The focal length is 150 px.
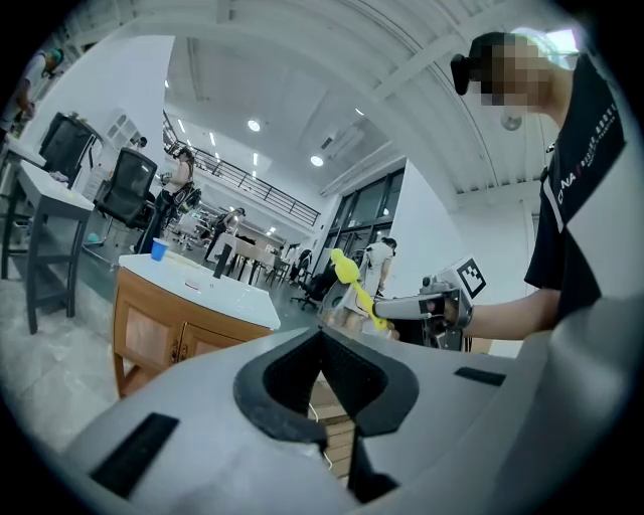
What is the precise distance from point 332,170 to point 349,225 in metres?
2.608

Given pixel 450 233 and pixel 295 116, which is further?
pixel 295 116

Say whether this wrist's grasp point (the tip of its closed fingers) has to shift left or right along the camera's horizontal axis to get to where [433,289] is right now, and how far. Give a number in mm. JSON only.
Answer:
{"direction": "right", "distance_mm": 185}

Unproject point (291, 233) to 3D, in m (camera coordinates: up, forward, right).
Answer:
(0.902, 6.680, -1.305)

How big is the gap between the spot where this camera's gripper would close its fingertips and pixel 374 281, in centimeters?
170.2

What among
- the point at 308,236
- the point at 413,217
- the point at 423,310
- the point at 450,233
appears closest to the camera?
the point at 423,310

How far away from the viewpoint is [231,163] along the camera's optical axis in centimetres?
508.6

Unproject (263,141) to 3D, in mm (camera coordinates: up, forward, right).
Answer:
(4502, 5039, -2286)

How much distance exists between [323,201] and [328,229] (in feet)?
5.346

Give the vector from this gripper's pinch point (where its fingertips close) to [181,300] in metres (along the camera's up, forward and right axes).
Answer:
(-0.092, 0.258, -0.444)

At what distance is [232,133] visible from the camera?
447.6 centimetres

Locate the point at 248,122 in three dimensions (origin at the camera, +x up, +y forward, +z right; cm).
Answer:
(468.5, 407.6, -256.8)

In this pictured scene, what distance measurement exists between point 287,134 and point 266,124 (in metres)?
0.855

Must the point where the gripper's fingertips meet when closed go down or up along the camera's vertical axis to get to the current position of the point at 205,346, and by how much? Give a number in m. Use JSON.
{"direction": "down", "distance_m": 0.262}

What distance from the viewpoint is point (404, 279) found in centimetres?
233.3

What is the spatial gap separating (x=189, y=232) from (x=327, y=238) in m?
4.820

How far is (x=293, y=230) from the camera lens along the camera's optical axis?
262.14 inches

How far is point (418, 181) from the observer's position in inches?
109.02

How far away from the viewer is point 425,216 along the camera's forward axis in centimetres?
238.7

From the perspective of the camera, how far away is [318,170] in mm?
6014

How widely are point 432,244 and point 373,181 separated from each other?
361.7 cm

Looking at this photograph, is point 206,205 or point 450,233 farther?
point 206,205

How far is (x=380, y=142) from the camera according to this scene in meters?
3.796

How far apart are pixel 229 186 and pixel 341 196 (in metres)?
4.598

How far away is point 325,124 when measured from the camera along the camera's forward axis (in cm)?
388.1

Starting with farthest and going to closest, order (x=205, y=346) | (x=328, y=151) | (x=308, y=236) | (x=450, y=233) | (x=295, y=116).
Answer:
(x=308, y=236)
(x=328, y=151)
(x=295, y=116)
(x=450, y=233)
(x=205, y=346)

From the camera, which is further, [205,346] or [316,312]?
[316,312]
